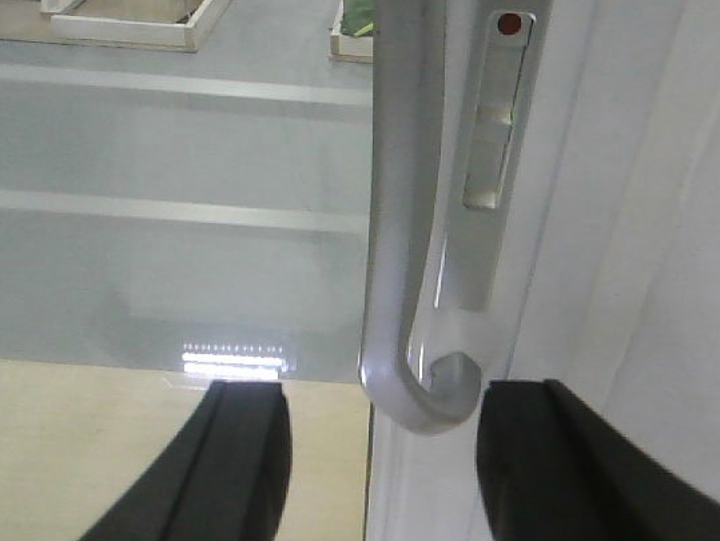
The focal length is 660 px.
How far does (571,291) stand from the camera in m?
0.324

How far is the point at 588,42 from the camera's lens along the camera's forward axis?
0.249 metres

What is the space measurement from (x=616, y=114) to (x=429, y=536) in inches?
12.92

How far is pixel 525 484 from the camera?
8.7cm

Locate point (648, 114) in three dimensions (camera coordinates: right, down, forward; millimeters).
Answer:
(117, -63, 265)

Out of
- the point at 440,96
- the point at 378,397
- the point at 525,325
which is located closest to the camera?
the point at 440,96

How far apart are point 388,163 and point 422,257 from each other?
1.67 inches

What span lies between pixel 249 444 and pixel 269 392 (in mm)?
14

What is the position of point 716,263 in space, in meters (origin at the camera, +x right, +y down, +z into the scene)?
(0.173, -0.003, 0.318)

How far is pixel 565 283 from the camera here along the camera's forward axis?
0.321 metres

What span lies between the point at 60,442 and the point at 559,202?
1.173 m

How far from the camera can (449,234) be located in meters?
0.306

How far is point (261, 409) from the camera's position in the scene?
0.101 m

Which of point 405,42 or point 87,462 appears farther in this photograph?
point 87,462

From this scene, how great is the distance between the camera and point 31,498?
1.148m

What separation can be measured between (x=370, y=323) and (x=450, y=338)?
8.0 cm

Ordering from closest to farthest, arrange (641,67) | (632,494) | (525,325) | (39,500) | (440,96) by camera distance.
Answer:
(632,494) < (440,96) < (641,67) < (525,325) < (39,500)

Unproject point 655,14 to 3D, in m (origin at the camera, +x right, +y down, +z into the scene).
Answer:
(0.109, -0.095, 0.240)

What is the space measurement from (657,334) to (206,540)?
0.323 metres

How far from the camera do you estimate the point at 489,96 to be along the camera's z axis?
0.264 m

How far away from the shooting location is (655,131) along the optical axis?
270 millimetres

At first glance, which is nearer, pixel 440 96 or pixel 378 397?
pixel 440 96
